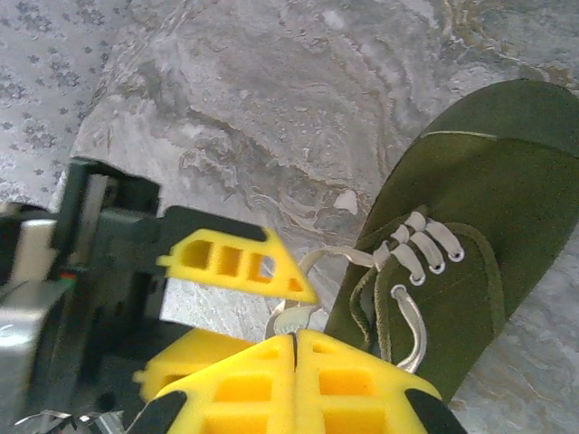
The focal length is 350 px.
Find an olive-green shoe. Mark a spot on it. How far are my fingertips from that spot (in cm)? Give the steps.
Where the fingertips would meet: pixel (294, 351), depth: about 9.3 cm
Olive-green shoe: pixel (473, 216), depth: about 18.1 cm
Ahead = object depth - fingertip depth = 18.1 - 9.3 = 8.8 cm
Right of the fingertips: about 9.3 cm
Down from the fingertips: about -3.6 cm
Straight-line distance = sqrt(ahead^2 + right^2 + down^2) = sqrt(8.8^2 + 9.3^2 + (-3.6)^2) = 13.3 cm
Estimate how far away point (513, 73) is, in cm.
23.0
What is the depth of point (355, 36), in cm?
30.9
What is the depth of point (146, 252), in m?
0.12
